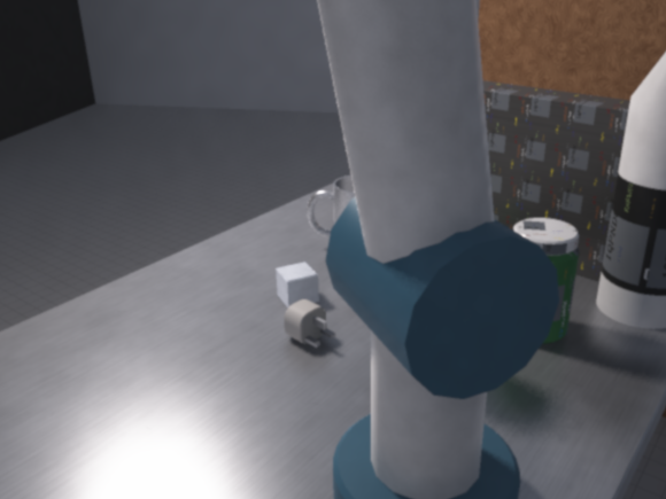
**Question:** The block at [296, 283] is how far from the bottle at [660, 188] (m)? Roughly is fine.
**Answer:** 0.38 m

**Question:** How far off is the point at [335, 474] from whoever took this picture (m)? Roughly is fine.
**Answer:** 0.46 m

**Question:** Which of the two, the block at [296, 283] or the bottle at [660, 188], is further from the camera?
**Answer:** The block

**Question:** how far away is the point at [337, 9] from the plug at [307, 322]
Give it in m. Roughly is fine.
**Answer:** 0.40 m

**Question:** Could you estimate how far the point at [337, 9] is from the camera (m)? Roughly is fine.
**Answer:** 0.30 m

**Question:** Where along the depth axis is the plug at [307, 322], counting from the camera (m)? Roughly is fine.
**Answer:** 0.66 m

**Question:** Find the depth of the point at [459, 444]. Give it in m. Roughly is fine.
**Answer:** 0.42 m

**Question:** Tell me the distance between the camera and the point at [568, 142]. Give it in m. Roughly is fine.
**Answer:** 0.75 m

